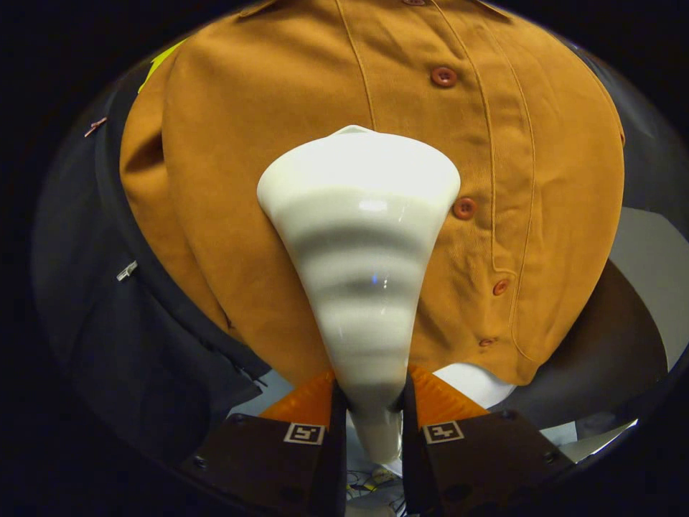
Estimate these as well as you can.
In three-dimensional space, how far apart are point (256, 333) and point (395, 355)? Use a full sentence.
The segment joining point (256, 333) and point (395, 355) has a length of 12.1 cm.
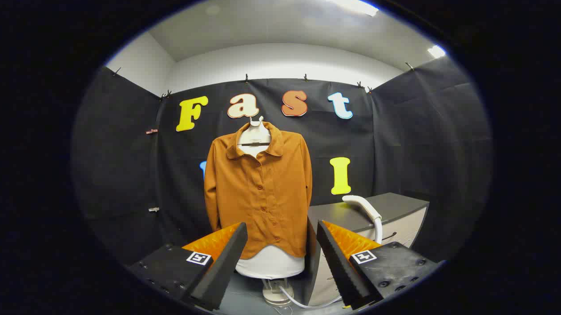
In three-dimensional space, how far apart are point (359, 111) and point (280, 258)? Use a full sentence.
The segment joining point (359, 111) and point (280, 258) has a length of 131.9 cm.
